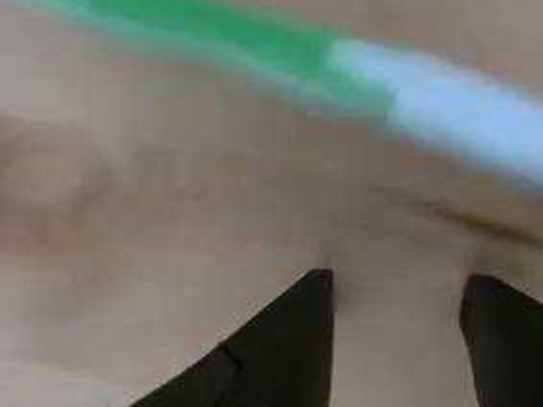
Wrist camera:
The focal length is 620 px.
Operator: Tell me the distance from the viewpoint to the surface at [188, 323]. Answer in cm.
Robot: 10.6
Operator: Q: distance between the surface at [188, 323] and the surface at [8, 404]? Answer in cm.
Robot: 3.7
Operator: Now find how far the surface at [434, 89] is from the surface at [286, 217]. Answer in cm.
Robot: 3.0
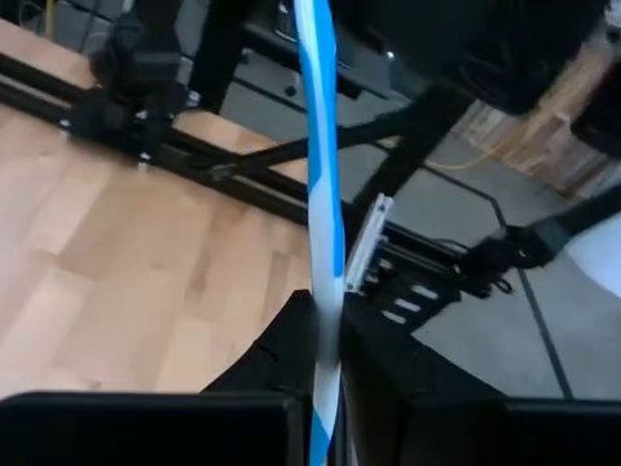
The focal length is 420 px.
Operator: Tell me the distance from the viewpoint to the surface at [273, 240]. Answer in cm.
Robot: 59.3
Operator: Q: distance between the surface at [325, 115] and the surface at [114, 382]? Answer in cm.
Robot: 37.7
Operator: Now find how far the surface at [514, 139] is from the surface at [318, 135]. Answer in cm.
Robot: 361.2
